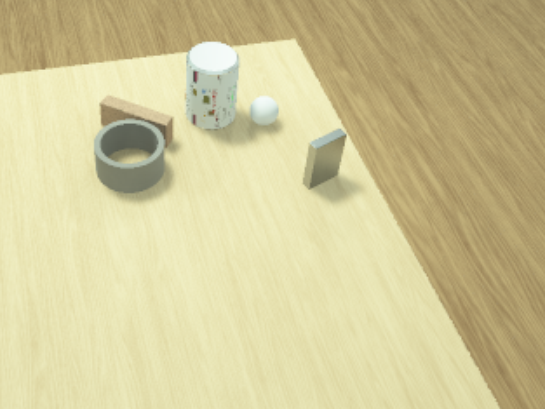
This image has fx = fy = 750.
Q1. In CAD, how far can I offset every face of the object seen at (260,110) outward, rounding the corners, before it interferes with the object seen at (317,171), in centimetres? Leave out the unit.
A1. 10.9

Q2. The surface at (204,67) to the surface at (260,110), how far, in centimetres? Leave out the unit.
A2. 11.1

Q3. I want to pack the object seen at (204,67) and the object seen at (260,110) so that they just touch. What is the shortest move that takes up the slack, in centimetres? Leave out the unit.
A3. 2.1

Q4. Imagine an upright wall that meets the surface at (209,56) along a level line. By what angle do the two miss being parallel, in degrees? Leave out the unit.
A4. 90

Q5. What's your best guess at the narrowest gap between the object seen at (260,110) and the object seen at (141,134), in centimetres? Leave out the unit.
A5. 14.5

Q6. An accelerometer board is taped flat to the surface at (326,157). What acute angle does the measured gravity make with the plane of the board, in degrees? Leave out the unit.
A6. 0

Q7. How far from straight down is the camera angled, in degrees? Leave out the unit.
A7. 41

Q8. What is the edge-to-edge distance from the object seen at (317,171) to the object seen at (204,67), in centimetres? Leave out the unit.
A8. 14.9

